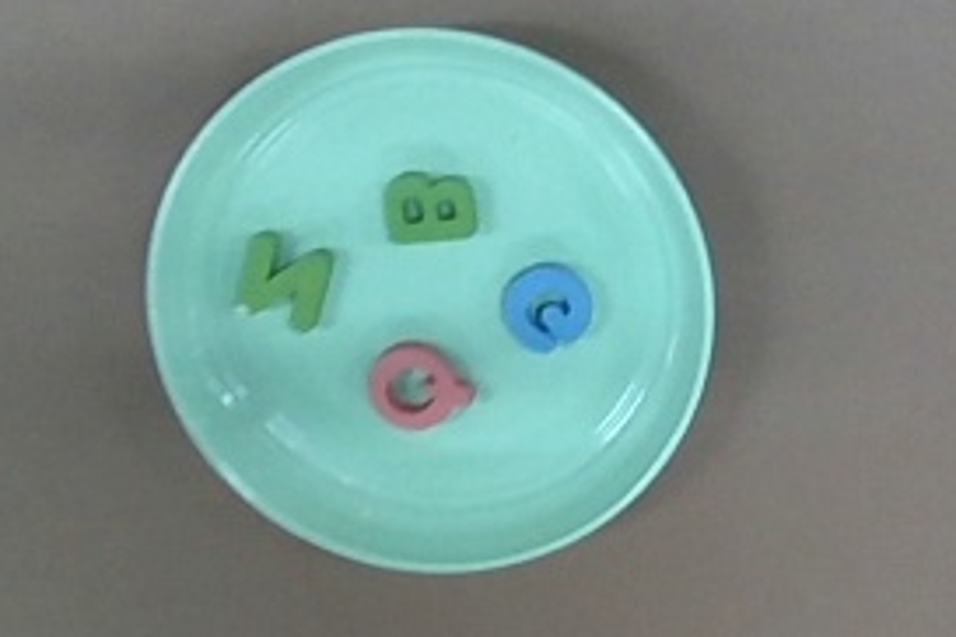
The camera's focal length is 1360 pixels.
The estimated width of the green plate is 7.8 in.
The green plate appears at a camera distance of 19.1 in.
